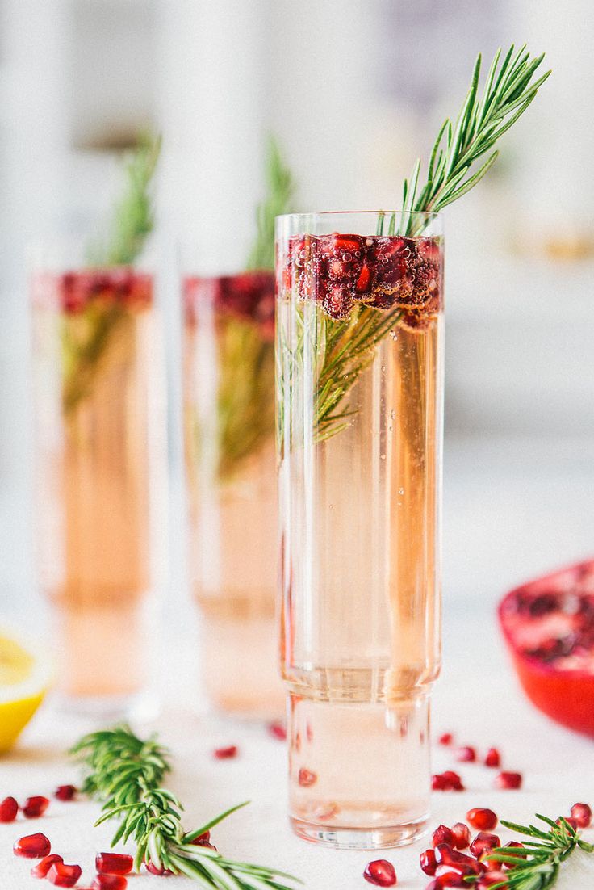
I'm wondering whether the clear glass flute at (361, 515) is less wide than 5 in. Return JSON. Answer: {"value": true}
depth of the pomegranate aril cluster at (366, 273)
[inches] Return JSON. Answer: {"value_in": 19.6}
What is the true length of the clear glass flute at (361, 515), not its size in pixels, in inches? Return JSON. Answer: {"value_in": 7.6}
The glass rim at (360, 212), length end to end, in inches? Return JSON. Answer: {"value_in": 2.0}
What length does the thick glass bottom at (358, 834) have, in inches? Return JSON. Answer: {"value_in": 1.5}
I'd like to know the distance between the pomegranate aril cluster at (366, 273) and the glass rim at (360, 212). [inches] Return JSON. Answer: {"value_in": 0.7}
What length does the pomegranate aril cluster at (366, 273) have, in inches? Return JSON. Answer: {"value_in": 1.8}
